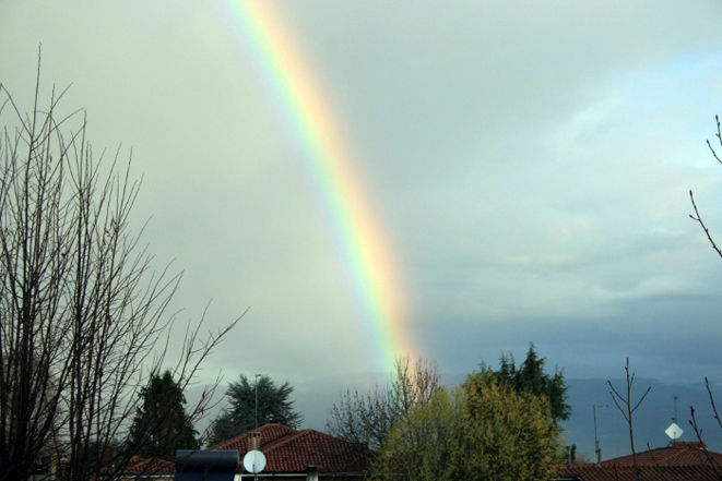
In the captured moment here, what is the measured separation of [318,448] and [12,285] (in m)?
40.1

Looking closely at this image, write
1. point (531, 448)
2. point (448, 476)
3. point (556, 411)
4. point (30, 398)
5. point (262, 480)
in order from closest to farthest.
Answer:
point (30, 398) → point (448, 476) → point (531, 448) → point (262, 480) → point (556, 411)

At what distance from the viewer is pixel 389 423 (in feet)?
118

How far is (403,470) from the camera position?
89.2ft

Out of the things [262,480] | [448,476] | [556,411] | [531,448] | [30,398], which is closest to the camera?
[30,398]

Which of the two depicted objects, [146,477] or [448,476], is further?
[448,476]

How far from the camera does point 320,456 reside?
41344 millimetres

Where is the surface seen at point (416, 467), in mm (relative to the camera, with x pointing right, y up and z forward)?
(2103, -8579, 26109)

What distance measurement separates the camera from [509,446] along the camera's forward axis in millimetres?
28625

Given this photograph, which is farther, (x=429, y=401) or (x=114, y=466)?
(x=429, y=401)

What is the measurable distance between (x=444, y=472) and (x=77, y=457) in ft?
76.2

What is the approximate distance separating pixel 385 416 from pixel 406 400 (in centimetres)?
200

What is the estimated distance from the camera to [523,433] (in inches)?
1243

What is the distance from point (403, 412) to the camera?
3388 cm

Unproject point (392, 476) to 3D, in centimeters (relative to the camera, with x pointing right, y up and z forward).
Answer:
(123, -918, 2691)

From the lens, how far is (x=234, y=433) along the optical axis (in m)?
61.9

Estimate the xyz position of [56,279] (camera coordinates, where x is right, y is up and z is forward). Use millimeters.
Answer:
(-1992, -257, 4520)

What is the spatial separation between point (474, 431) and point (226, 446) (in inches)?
901

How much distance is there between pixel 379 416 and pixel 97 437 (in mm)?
33911

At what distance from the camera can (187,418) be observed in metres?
4.66

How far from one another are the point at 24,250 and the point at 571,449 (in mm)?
68489

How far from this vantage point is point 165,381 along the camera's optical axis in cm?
594

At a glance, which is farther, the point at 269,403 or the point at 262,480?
the point at 269,403
